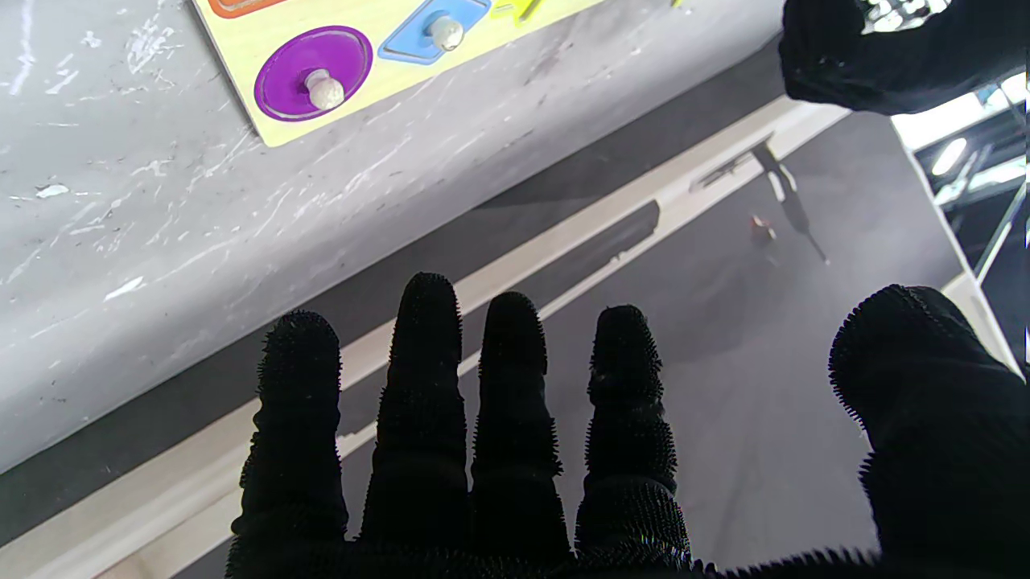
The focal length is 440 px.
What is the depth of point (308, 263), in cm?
37.8
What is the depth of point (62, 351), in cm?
24.7
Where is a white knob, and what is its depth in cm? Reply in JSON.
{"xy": [327, 95], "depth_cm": 17.0}
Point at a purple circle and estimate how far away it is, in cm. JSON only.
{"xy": [331, 47], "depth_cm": 16.1}
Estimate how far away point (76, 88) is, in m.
0.121
